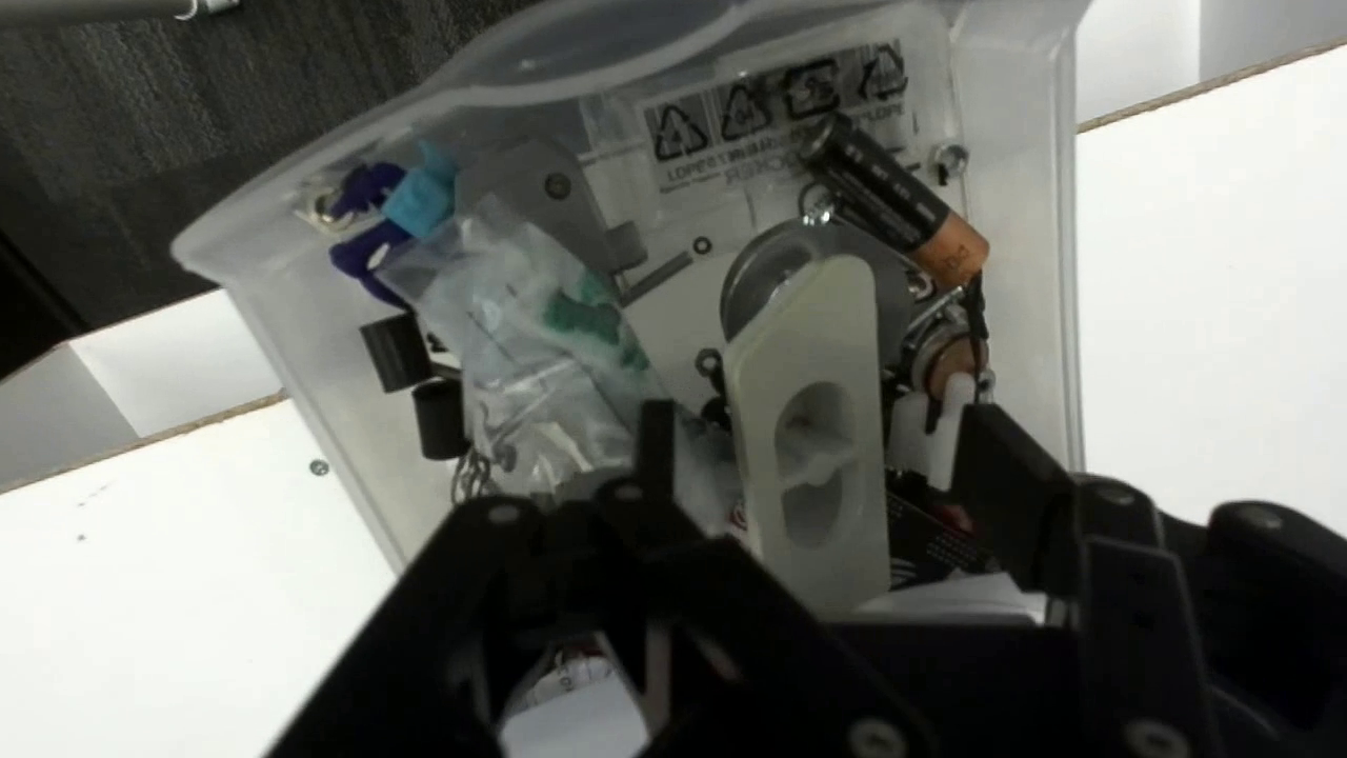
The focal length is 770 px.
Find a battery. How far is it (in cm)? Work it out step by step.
Pixel: (909, 217)
Opposite edges: (813, 131), (974, 275)
Apparent size = √((974 - 813)² + (275 - 131)²) = 216 px
Actual size ≈ 5.0 cm
Depth = focal length × actual size / apparent size = 770 × 5.0 / 216 = 17.8 cm
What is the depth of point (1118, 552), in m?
0.10
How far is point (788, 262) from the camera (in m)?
0.18
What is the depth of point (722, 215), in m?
0.18
